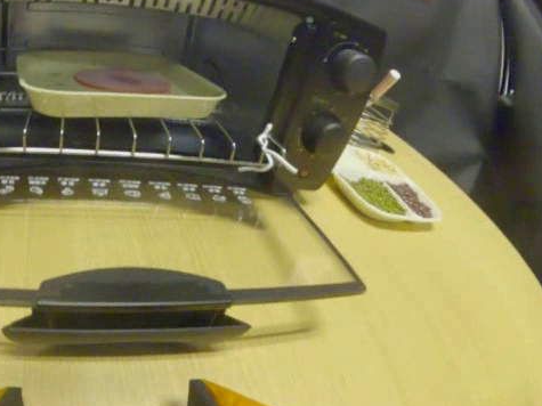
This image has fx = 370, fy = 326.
- how far between the spot at pixel <135, 211> and the spot at pixel <334, 6>
Answer in cm. Round it.
- A string stretched from the spot at pixel <135, 211> to the spot at pixel <334, 6> would measure 23 centimetres.
- how far between the spot at pixel <389, 96> and the spot at pixel <364, 126>
Answer in cm. Round it.
- A string stretched from the spot at pixel <389, 96> to the spot at pixel <364, 126> would measure 8 centimetres.
- how far between the spot at pixel <244, 177> and the spot at pixel <394, 189>
Answer in cm. Round it.
- A string stretched from the spot at pixel <244, 177> to the spot at pixel <394, 189> would measure 23 centimetres.
- Depth estimate for the spot at pixel <364, 126>, please. Answer in cm. Round it.
- From the viewpoint of this photo, the spot at pixel <364, 126> is 60 centimetres away.
- 30 centimetres: is the spot at pixel <394, 189> farther than that from the camera? Write 1 for yes and 0 for no.
- 1
- How far from the camera would you say the spot at pixel <334, 6> is? Answer in cm. Round it.
- The camera depth at the spot at pixel <334, 6> is 23 centimetres.
- Can you tell how far the spot at pixel <365, 124> is from the camera? Answer in cm. Round it.
- Seen from the camera, the spot at pixel <365, 124> lies at a depth of 60 centimetres.
